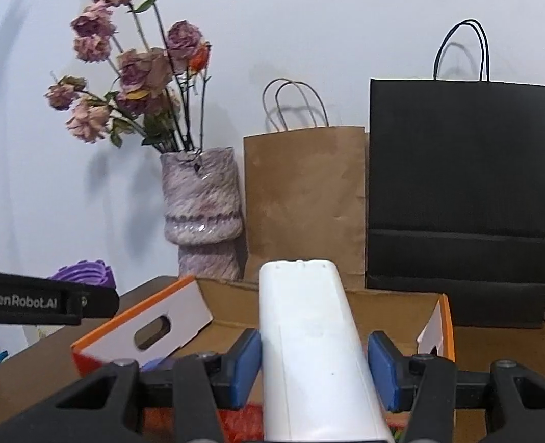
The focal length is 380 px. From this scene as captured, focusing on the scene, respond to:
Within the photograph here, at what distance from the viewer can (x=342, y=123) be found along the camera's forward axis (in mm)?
585

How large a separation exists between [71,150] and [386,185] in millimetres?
767

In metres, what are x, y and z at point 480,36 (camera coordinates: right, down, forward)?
(0.308, -0.294, 0.468)

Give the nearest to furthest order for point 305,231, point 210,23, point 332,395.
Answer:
point 332,395
point 305,231
point 210,23

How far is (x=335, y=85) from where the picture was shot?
0.577 m

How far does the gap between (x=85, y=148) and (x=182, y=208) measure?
42.9 centimetres

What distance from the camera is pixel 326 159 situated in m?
0.546

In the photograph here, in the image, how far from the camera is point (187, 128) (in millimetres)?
547

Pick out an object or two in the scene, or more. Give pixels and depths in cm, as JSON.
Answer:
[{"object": "long white remote-like case", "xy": [314, 349], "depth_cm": 12.4}]

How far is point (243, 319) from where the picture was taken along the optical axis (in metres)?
0.493

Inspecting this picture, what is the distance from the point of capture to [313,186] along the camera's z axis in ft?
1.823

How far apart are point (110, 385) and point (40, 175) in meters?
1.058

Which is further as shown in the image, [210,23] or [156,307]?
[210,23]

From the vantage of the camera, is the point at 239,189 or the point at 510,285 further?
the point at 239,189

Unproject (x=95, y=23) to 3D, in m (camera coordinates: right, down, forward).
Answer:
(-0.257, -0.283, 0.443)

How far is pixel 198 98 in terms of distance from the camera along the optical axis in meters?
0.675

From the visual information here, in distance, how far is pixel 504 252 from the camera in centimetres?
41.5

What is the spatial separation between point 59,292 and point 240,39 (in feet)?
1.972
